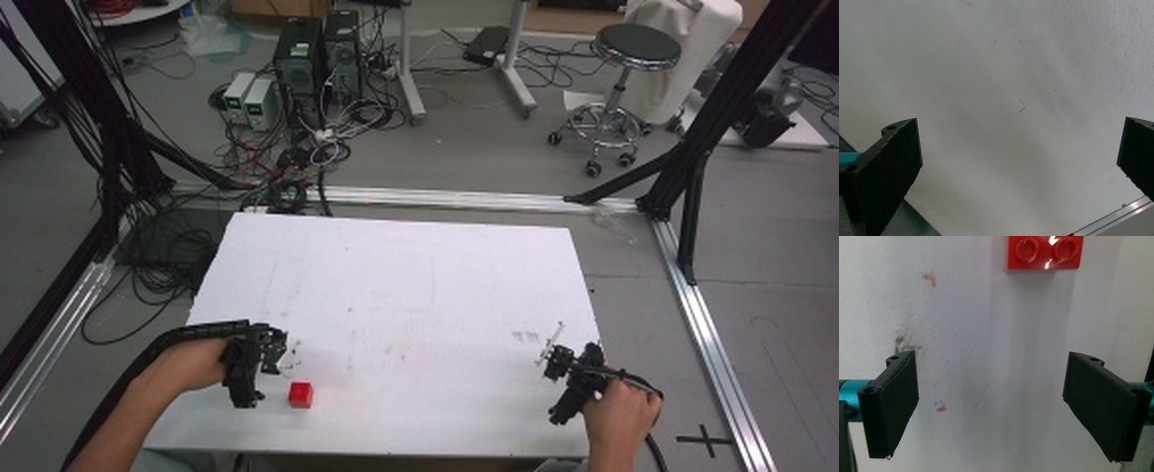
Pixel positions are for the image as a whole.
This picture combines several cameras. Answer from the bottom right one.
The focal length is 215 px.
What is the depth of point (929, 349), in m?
0.161
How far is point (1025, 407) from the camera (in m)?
0.168
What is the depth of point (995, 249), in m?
0.137
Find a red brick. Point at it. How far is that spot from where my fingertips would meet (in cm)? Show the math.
Where the fingertips would meet: at (988, 368), depth ~ 11.4 cm
Red brick: at (1045, 252), depth ~ 9.2 cm
Forward = object depth - fingertip depth = 9.2 - 11.4 = -2.2 cm
Right of the fingertips ~ 2.3 cm
Down from the fingertips ~ -5.2 cm
Distance = sqrt(forward**2 + right**2 + down**2) = sqrt((-2.2)**2 + 2.3**2 + (-5.2)**2) = 6.1 cm
